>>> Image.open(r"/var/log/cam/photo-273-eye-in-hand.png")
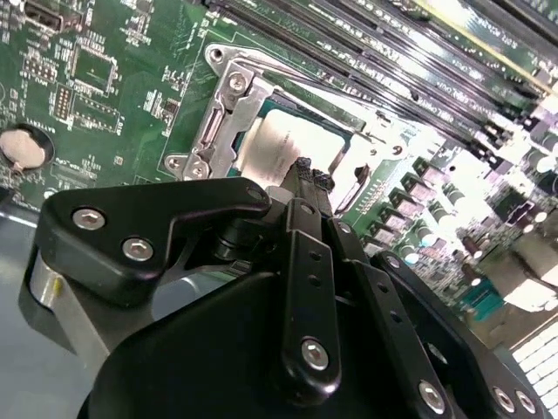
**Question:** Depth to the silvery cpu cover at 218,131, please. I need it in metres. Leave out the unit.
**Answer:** 0.157

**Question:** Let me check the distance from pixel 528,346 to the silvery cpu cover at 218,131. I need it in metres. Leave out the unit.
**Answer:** 0.201

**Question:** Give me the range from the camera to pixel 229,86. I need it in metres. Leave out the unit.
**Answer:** 0.146

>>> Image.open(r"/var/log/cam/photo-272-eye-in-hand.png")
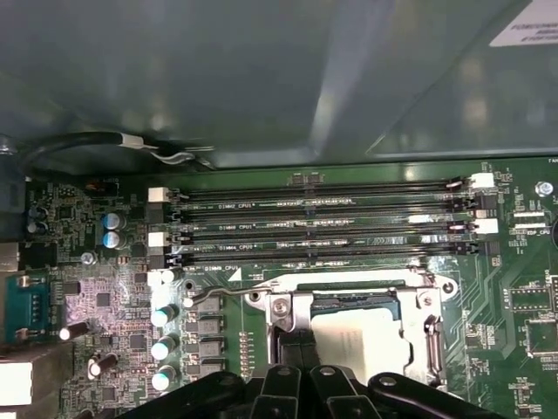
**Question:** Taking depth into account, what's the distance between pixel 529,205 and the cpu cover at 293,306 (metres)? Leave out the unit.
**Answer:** 0.128

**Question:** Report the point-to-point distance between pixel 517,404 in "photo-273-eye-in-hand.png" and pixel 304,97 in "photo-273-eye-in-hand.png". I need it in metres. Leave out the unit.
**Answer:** 0.127

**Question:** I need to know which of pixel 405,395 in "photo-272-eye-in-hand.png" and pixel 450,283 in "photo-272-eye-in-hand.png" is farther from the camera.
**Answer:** pixel 450,283 in "photo-272-eye-in-hand.png"

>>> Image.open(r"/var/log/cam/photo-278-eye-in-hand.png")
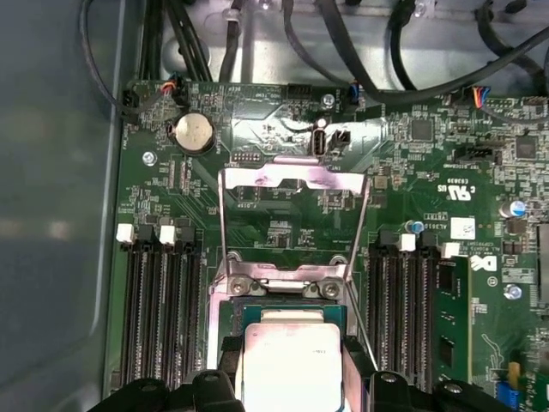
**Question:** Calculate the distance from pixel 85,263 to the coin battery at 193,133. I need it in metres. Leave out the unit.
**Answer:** 0.081

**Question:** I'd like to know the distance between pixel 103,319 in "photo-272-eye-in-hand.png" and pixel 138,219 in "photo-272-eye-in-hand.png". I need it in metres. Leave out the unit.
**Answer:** 0.052

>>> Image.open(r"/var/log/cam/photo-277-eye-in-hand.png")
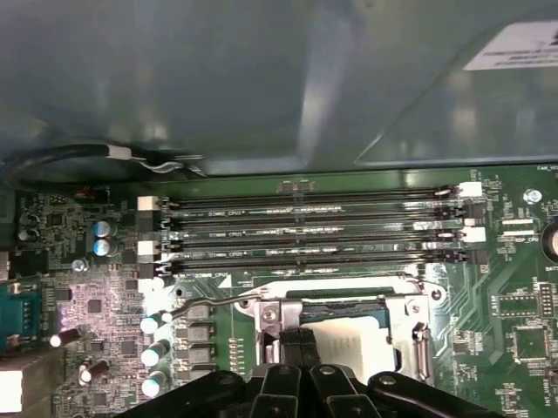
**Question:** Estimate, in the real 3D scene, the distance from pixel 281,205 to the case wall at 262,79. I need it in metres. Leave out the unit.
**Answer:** 0.097

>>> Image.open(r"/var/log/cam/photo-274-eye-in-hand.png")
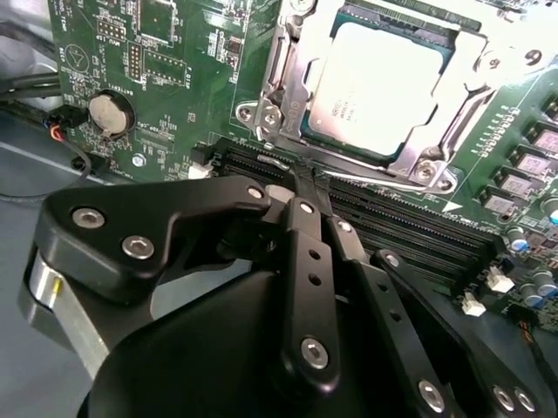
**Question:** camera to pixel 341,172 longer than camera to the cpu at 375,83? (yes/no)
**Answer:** Yes

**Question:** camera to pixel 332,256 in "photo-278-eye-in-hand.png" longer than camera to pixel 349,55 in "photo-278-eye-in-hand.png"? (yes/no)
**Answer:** Yes

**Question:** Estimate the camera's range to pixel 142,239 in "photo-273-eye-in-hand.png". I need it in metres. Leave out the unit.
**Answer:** 0.074

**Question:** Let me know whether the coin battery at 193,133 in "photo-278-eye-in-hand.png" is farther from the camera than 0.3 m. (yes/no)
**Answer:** No

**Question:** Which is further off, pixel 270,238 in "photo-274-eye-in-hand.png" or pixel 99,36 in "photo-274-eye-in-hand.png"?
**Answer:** pixel 99,36 in "photo-274-eye-in-hand.png"

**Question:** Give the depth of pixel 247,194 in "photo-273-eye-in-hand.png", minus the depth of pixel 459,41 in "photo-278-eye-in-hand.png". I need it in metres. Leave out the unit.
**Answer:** -0.093

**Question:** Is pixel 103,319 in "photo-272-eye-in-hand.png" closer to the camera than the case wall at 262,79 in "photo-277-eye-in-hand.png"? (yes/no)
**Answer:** No

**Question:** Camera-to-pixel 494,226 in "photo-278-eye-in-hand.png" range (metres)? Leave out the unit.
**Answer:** 0.181

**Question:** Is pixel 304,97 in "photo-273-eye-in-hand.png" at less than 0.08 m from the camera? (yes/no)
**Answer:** No

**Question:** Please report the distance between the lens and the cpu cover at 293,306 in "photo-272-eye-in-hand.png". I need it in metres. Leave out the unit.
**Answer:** 0.163

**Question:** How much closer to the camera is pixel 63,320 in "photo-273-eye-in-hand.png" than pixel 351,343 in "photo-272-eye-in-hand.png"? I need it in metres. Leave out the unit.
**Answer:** 0.091

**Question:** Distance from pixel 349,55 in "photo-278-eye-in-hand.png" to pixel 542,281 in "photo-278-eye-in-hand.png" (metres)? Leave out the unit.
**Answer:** 0.154

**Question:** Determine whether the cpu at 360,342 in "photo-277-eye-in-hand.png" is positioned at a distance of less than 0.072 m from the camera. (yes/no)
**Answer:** No

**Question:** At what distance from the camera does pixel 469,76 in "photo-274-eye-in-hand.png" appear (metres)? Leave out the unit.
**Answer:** 0.121

